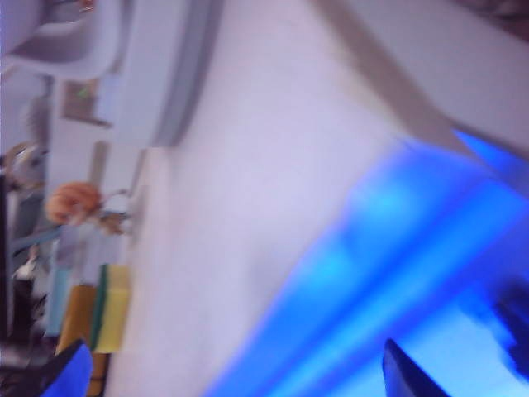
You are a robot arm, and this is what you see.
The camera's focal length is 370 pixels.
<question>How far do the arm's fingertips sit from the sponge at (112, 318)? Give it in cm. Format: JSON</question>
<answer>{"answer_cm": 36.6}</answer>
